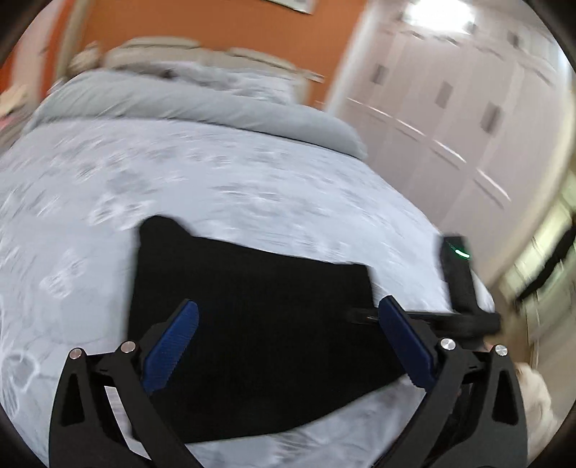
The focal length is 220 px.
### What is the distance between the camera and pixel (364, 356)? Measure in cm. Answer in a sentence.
The distance between the lens and pixel (364, 356) is 23.3 centimetres.

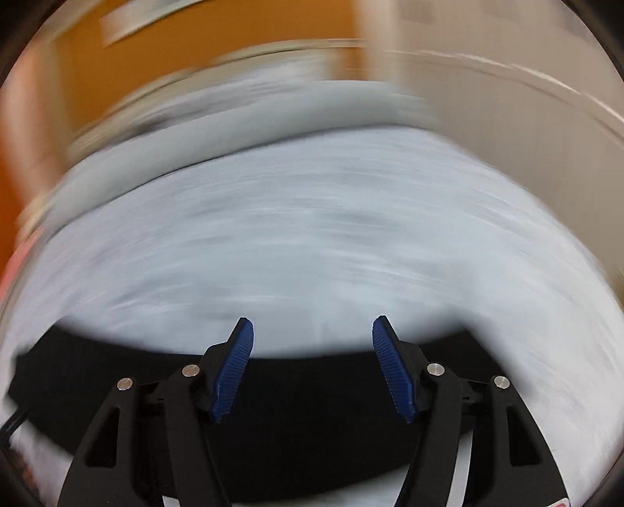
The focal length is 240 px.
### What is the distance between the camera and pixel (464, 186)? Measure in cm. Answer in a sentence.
The distance between the lens and pixel (464, 186) is 36.8 centimetres.

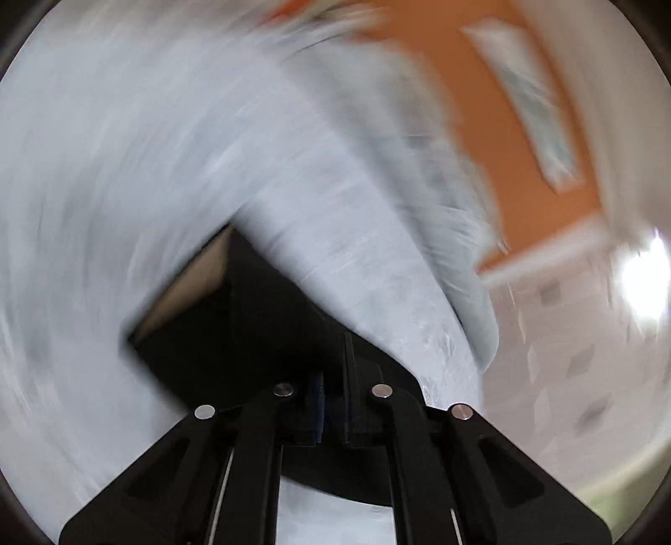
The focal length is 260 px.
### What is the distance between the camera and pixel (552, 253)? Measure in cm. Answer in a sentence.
The distance between the lens and pixel (552, 253) is 188.9 centimetres.

